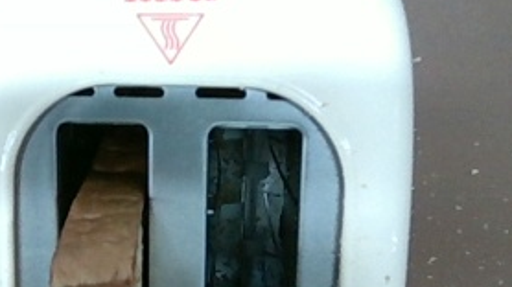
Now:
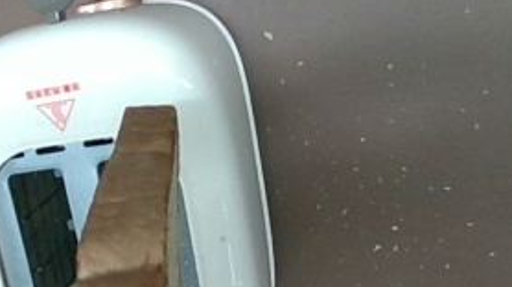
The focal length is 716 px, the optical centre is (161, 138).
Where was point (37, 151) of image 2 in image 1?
[117, 91]
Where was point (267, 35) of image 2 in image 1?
hidden
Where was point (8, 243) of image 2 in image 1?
[32, 227]
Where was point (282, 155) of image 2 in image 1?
hidden
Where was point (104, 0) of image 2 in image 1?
out of view
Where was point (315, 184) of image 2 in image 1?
hidden
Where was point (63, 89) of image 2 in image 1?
out of view
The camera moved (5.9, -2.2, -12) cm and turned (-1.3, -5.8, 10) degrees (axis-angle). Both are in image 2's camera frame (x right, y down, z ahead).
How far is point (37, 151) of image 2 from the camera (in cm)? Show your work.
Same point in image 1: (117, 91)
Lens distortion: small
Corrected for the turn = (117, 91) rotated by (1.3, 5.8, -10) degrees = (180, 77)
Parallax in x = 180 − 37 = 143 px
Pixels from centre = 180 − 161 = 19 px
Depth = (focal length × move right − pixels from centre × move ahead) / parallax = (716 × 5.9 − 19 × (-12)) / 143 = (4224.4 − (-228)) / 143 = 4452.4 / 143 = 31.1 cm
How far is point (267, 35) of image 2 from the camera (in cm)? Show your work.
Same point in image 1: hidden, so can't triangulate
Estimated depth ≈ 44.1 cm
